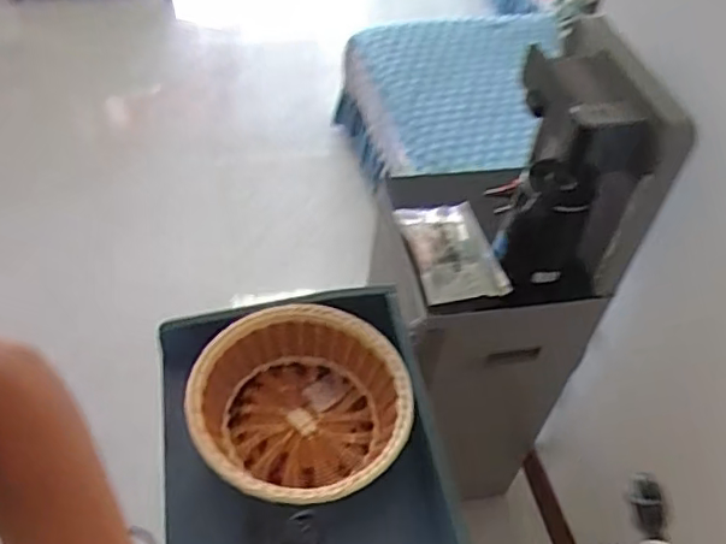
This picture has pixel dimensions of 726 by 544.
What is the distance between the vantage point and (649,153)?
96.4 centimetres

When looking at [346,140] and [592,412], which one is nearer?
[592,412]

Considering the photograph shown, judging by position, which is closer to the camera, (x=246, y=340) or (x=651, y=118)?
(x=246, y=340)

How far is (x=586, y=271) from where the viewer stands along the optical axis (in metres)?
1.093

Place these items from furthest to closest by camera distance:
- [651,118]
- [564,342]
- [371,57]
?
[371,57]
[564,342]
[651,118]

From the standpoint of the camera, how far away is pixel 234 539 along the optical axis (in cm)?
81.3

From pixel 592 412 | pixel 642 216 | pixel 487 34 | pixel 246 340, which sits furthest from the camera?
pixel 487 34

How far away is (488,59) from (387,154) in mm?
425

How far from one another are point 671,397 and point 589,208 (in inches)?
18.49

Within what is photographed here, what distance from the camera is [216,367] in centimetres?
80.6

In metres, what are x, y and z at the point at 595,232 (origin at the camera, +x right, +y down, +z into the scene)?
(0.349, -0.059, 1.052)

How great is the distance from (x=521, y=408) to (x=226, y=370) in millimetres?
723

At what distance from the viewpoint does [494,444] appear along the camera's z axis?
4.682ft

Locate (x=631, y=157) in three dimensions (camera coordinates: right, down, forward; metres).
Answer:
(0.374, -0.160, 0.975)

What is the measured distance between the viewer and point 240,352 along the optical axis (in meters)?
0.829

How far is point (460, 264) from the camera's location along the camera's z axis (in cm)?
109.8

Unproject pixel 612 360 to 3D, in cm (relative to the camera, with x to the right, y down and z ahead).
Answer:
(46.1, 16.4, 129.5)

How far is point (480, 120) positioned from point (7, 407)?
1814 mm

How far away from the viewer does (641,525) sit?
1.395ft

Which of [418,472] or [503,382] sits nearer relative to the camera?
[418,472]

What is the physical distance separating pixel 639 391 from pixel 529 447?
26.1 cm

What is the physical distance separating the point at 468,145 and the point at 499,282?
3.070ft

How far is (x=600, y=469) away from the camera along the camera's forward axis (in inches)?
55.72
